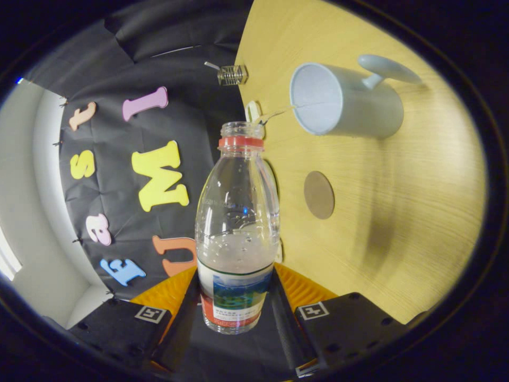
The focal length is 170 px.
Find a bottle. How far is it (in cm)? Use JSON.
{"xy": [236, 233], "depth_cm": 9.5}
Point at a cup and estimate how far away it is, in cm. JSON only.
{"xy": [344, 102], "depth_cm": 9.4}
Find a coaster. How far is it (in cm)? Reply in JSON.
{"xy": [318, 194], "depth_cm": 34.1}
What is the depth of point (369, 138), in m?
0.170
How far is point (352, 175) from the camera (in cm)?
23.2
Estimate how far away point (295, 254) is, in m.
0.503
